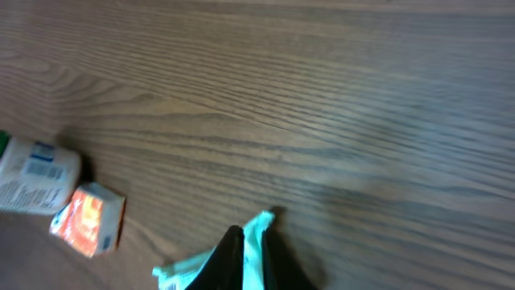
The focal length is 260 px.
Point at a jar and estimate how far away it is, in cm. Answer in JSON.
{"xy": [40, 166], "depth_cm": 23.0}
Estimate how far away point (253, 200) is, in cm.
19.6
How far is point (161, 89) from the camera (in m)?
0.242
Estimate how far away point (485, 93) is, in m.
0.143
